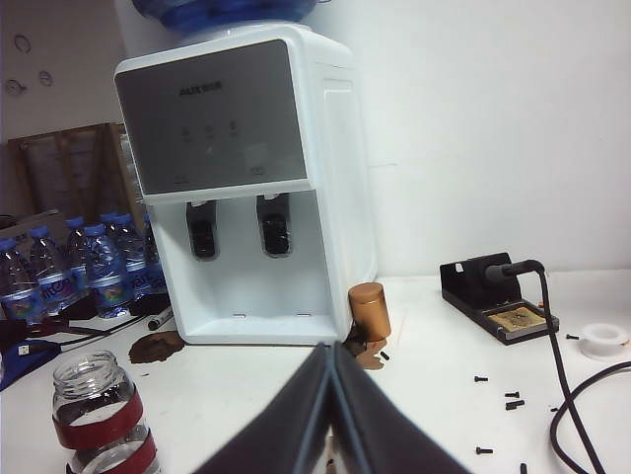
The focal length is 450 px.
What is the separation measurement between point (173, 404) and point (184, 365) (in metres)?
0.083

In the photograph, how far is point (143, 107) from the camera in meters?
0.541

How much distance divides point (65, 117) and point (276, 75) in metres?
2.123

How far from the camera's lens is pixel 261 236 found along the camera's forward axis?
1.855 feet

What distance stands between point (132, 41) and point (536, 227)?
0.738m

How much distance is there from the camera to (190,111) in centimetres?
52.7

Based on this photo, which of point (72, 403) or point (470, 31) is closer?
point (72, 403)

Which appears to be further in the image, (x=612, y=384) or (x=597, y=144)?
(x=597, y=144)

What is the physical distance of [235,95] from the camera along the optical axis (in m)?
0.507

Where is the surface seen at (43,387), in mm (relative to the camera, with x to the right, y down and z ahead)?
(-363, 199, 590)

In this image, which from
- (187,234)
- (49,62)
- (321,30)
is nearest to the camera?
(187,234)

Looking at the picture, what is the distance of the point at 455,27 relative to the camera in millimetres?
668

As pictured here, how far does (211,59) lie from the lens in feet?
1.648

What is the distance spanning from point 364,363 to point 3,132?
2.526 metres

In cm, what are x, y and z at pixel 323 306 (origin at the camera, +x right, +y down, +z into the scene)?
(0.4, 9.8, 61.9)

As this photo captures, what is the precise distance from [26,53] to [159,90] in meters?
2.133

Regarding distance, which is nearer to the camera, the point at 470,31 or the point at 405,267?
the point at 470,31

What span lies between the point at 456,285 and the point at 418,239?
0.137m

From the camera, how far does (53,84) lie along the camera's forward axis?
7.081 feet

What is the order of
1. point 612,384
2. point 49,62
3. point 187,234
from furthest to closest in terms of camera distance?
point 49,62 → point 187,234 → point 612,384

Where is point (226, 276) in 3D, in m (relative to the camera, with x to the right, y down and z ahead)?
(-0.137, 0.059, 0.646)

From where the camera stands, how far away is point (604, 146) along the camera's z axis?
66.0cm

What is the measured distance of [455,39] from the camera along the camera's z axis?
67.2 cm
